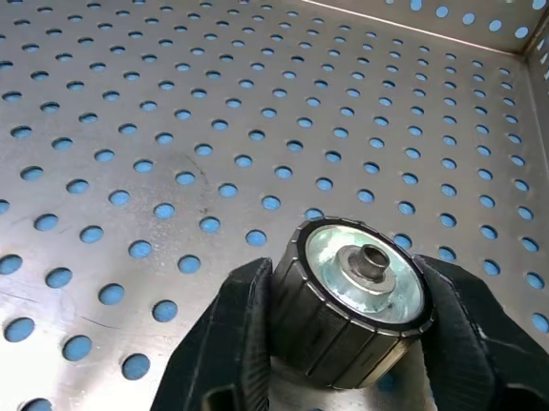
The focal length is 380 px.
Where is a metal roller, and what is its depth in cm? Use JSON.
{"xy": [351, 307], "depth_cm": 7.9}
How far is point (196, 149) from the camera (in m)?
0.149
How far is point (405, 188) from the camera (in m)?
0.154
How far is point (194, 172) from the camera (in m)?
0.141
